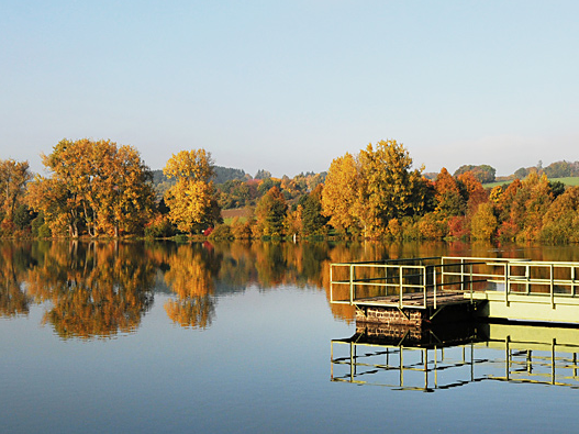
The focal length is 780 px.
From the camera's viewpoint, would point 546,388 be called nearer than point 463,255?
Yes

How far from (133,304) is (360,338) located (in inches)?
538

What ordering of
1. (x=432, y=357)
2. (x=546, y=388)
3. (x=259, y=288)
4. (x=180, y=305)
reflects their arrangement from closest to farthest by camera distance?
(x=546, y=388), (x=432, y=357), (x=180, y=305), (x=259, y=288)

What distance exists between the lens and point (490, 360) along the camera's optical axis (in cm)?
1897

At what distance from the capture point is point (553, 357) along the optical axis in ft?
62.2

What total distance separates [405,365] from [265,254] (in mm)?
59112

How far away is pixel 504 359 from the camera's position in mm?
19092

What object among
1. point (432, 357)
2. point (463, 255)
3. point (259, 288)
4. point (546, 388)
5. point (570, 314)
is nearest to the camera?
point (546, 388)

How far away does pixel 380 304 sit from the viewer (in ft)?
77.2

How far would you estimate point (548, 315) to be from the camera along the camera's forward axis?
23201mm

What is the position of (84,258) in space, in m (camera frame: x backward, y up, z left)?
(-70.20, -3.71, 18.16)

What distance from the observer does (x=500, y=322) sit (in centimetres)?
2510

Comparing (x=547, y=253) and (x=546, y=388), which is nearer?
(x=546, y=388)

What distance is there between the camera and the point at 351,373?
701 inches

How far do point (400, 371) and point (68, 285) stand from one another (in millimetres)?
29602

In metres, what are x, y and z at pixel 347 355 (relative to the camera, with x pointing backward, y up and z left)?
(-20.38, -3.64, -1.53)

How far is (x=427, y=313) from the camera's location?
2333 centimetres

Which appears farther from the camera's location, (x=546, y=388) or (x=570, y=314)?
(x=570, y=314)

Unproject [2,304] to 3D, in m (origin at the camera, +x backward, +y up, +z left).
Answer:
(-34.13, -3.77, 12.27)

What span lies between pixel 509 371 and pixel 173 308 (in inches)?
694

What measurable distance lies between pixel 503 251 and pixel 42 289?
45.0m

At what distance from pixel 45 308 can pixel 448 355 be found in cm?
1912

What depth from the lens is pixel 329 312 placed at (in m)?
29.5
